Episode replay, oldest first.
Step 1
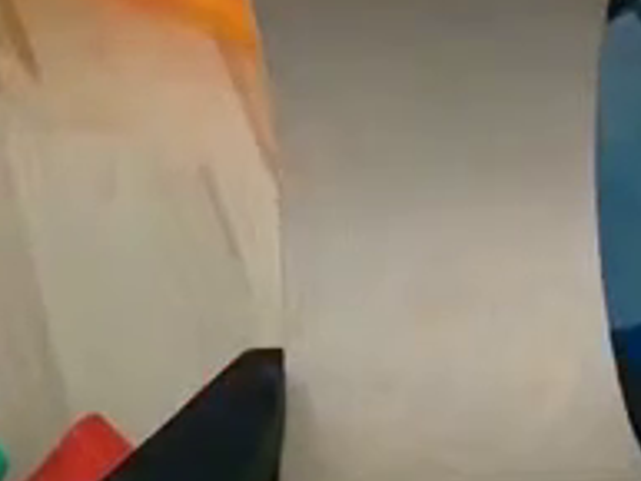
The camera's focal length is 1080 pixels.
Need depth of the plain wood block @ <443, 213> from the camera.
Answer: About 0.095 m.
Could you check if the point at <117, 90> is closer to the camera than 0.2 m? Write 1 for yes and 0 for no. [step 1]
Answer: 0
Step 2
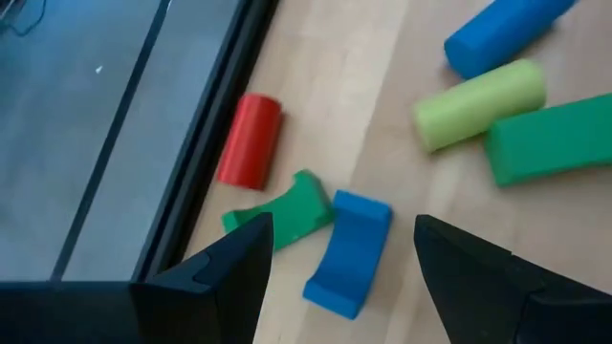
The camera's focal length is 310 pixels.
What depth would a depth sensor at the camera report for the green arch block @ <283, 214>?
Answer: Approximately 0.188 m.
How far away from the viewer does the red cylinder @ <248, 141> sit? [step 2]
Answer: Roughly 0.195 m.
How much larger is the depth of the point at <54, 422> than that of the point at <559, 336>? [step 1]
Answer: 0.199 m behind.
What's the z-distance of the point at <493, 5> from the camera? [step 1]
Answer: Maybe 0.085 m.
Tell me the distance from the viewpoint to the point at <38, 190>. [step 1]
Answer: That's 0.337 m.
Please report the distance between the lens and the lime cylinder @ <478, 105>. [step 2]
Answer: 0.160 m.
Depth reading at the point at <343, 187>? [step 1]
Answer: It's 0.095 m away.
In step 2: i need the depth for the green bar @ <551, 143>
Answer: 0.142 m.
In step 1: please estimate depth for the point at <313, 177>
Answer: 0.096 m or so.
